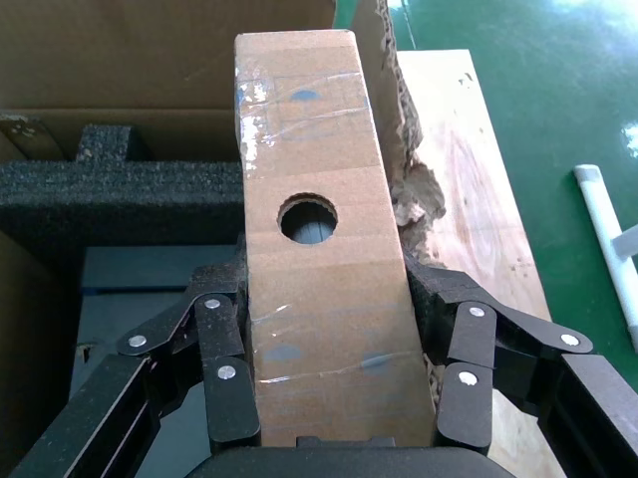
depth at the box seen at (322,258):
13.7 cm.
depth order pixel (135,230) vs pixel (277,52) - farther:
Pixel (135,230).
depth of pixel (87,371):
37.1 cm.
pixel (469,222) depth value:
110.1 cm.
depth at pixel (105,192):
33.3 cm.
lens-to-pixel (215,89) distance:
35.0 cm.
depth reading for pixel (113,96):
34.7 cm.
